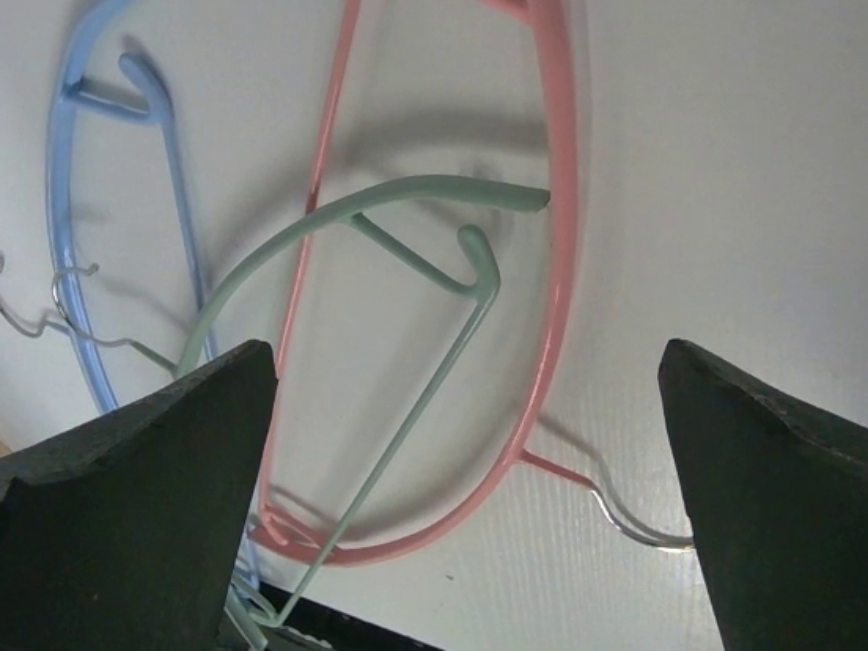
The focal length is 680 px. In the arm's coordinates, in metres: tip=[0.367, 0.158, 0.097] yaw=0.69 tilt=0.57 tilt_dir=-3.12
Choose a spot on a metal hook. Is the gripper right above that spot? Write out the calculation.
Metal hook: at (30, 329)
Spot straight below the gripper: (586, 206)
Gap right in the image: about -0.353 m
Gap up in the image: about -0.162 m
Image right, in the arm's axes = (cos(yaw), sin(yaw)) = (cos(0.69), sin(0.69)) = (0.771, 0.637)
Image up, in the arm's axes = (-sin(yaw), cos(yaw)) = (-0.637, 0.771)
Move = gap right * image right + gap up * image up = -0.353 * (0.771, 0.637) + (-0.162) * (-0.637, 0.771) = (-0.169, -0.350) m
Target = tip + move = (0.367, 0.158) + (-0.169, -0.350) = (0.198, -0.192) m
Length of the move = sqrt((-0.169)^2 + (-0.350)^2) = 0.389 m
Lined up (within 0.02 m)? 0.389 >= 0.02, so no
